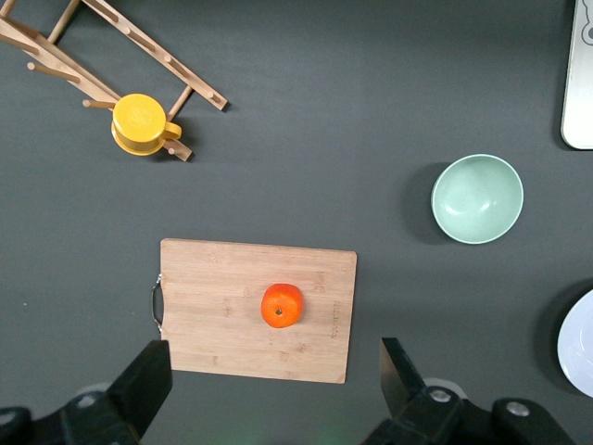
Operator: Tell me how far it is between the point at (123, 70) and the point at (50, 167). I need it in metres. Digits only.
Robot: 0.207
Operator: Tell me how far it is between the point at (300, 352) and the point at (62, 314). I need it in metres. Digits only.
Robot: 0.438
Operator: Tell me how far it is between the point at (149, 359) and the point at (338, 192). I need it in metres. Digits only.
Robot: 0.489
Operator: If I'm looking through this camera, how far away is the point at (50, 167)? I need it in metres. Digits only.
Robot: 0.605
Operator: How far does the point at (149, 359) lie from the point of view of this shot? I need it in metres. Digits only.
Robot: 0.131
